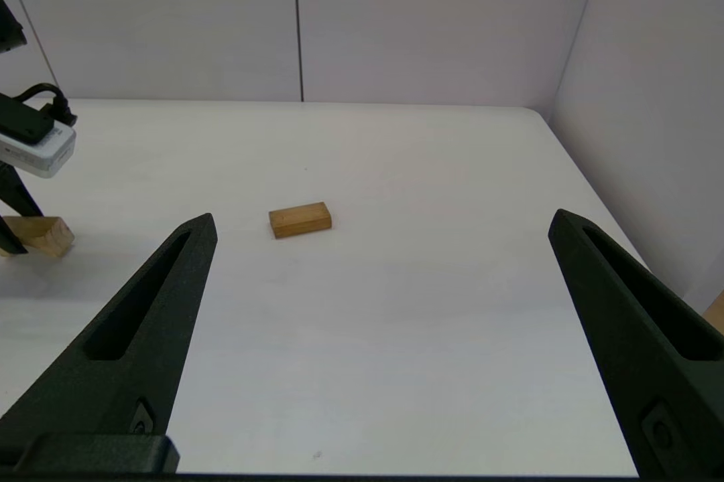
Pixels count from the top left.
Does the arched building block located at x=37, y=233 stretch wider than 0.052 meters?
Options: Yes | No
=> No
what length is the arched building block located at x=37, y=233
Options: 0.052 meters | 0.112 meters
=> 0.052 meters
Need depth of the rectangular building block located at x=299, y=219 from the camera.
Options: 0.446 meters | 0.300 meters
=> 0.446 meters
